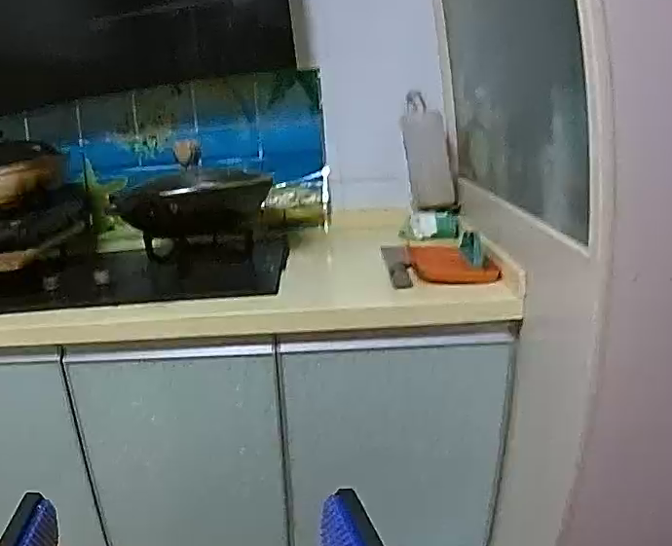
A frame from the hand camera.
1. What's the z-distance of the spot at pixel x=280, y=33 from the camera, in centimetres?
About 119.7cm.
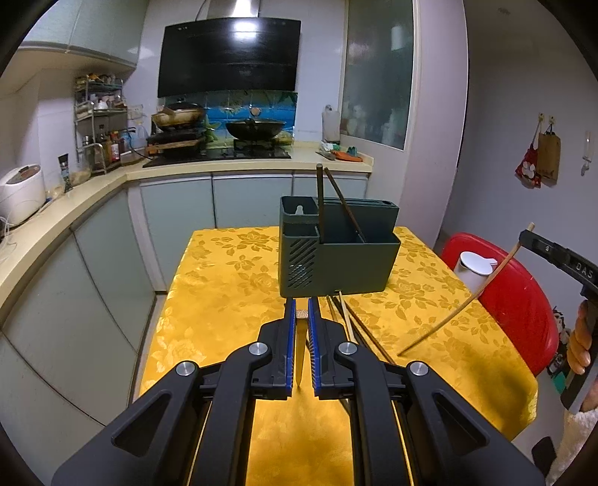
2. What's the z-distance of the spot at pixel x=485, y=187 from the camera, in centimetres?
About 154.2cm.
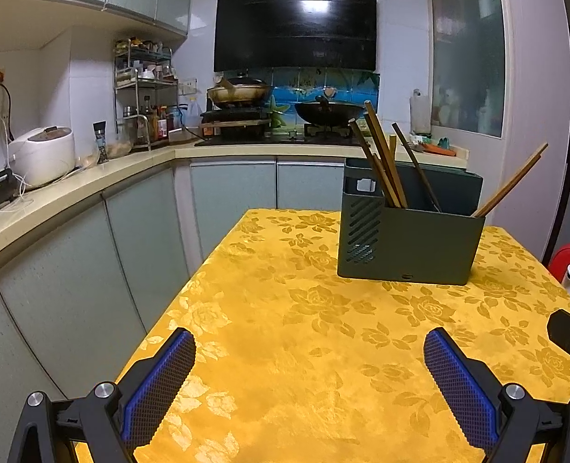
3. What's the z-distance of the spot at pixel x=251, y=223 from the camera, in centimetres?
About 60.6cm.
